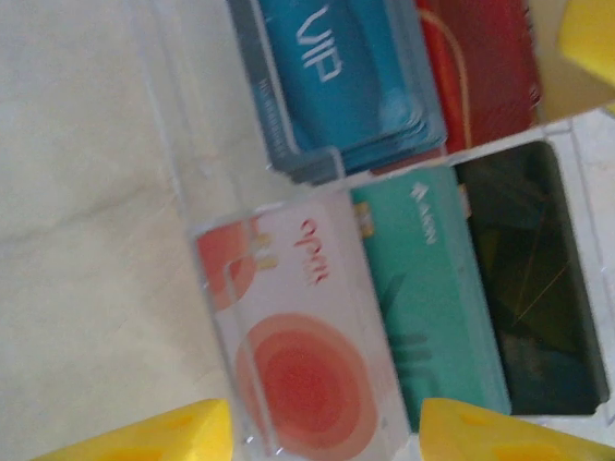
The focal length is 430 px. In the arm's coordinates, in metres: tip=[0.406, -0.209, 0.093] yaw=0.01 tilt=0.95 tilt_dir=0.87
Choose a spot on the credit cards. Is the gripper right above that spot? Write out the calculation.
Credit cards: pixel (306, 358)
Going straight down, the gripper lands at: (180, 396)
Gap right in the picture ≈ 0.026 m
Gap up in the picture ≈ 0.013 m
Picture right, in the arm's axes = (cos(yaw), sin(yaw)) = (cos(0.01), sin(0.01)) = (1.000, 0.010)
Picture up, in the arm's axes = (-sin(yaw), cos(yaw)) = (-0.010, 1.000)
Move = gap right · picture right + gap up · picture up = 0.026 · (1.000, 0.010) + 0.013 · (-0.010, 1.000) = (0.026, 0.013) m
New position = tip + move = (0.406, -0.209) + (0.026, 0.013) = (0.432, -0.196) m
Length of the move = √(0.026² + 0.013²) = 0.029 m
Lined up (within 0.02 m)? 0.029 ≥ 0.02, so no
